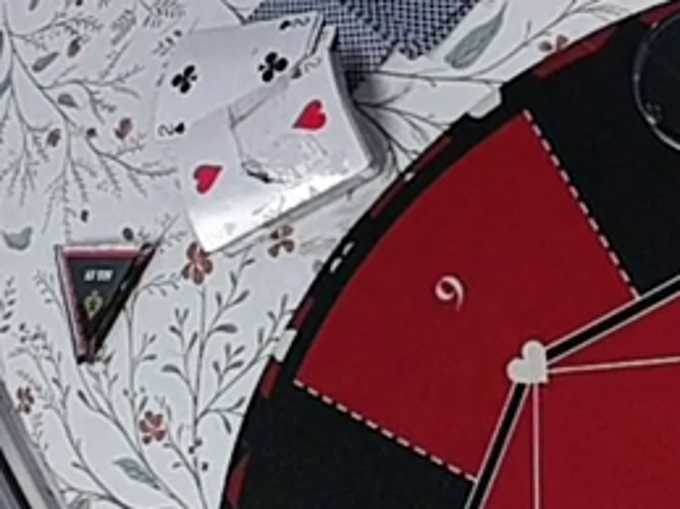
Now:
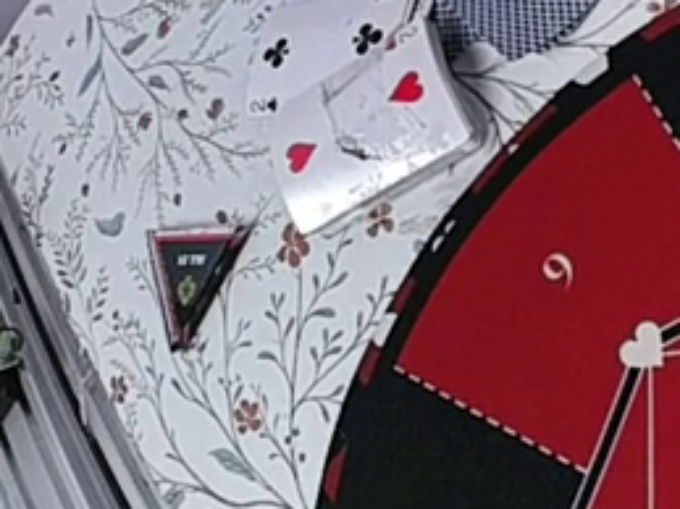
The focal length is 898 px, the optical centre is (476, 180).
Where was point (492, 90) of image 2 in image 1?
[390, 120]
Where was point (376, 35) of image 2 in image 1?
[281, 64]
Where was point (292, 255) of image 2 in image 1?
[196, 273]
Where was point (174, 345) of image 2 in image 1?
[80, 357]
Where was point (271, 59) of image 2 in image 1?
[179, 84]
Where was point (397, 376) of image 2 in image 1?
[297, 390]
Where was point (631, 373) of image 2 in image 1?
[517, 389]
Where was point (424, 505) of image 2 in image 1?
out of view
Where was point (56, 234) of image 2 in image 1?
out of view
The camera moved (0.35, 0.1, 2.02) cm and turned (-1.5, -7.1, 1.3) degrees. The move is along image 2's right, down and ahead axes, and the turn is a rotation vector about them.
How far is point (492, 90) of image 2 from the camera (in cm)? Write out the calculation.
Match in image 1: (390, 120)
Lens distortion: small
Corrected for the turn = (390, 120) rotated by (1.5, 7.1, -1.3) degrees = (500, 97)
Disparity in x = 500 - 492 = 8 px, too small to triangulate
Depth by eye: about 35.5 cm
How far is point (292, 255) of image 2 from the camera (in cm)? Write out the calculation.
Match in image 1: (196, 273)
Lens distortion: too large to triangulate
Depth by eye: about 38.2 cm
